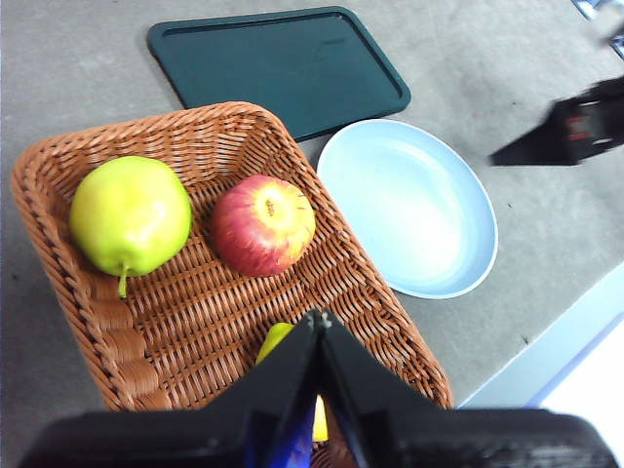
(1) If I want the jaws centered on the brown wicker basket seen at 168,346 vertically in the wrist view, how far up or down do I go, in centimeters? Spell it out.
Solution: down: eleven centimetres
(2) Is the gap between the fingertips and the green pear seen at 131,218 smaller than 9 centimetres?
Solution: nope
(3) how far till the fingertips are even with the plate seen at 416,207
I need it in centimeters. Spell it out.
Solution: thirty-three centimetres
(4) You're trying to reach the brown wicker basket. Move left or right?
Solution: left
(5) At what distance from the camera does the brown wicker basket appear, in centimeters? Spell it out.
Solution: thirty centimetres
